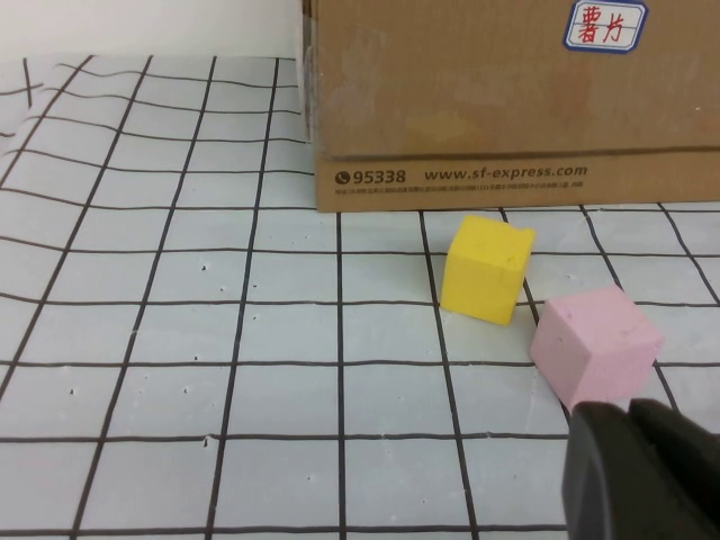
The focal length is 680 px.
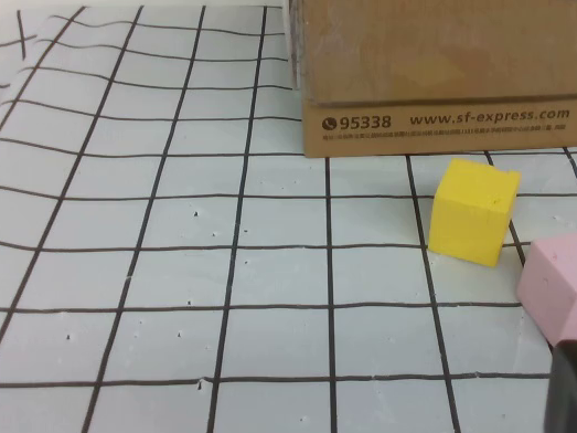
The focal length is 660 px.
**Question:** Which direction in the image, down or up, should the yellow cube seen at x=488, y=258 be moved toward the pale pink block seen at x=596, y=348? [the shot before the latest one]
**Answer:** down

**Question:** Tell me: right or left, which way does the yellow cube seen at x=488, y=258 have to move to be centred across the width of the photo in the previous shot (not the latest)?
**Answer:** left

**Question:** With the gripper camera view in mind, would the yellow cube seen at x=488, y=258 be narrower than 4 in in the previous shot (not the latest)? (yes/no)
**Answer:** yes

